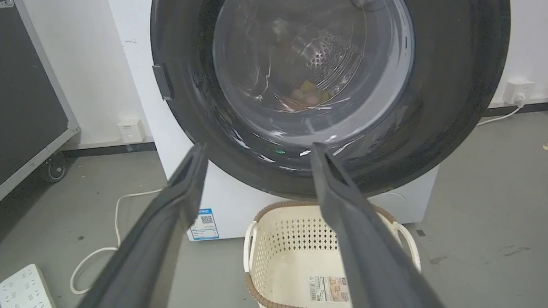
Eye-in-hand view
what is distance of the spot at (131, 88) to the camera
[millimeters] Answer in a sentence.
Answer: Along the camera's viewing axis, the spot at (131, 88) is 1007 mm out.
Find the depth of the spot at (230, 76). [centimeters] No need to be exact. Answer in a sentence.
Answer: Seen from the camera, the spot at (230, 76) lies at a depth of 47 cm.
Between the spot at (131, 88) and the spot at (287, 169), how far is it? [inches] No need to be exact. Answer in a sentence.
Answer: The real-world distance between the spot at (287, 169) and the spot at (131, 88) is approximately 33 in.
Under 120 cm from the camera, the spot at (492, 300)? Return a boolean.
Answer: true
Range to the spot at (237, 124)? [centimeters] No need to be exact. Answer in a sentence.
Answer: The depth of the spot at (237, 124) is 49 cm.
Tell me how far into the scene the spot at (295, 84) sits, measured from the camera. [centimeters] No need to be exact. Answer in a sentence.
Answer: From where the picture was taken, the spot at (295, 84) is about 50 cm away.
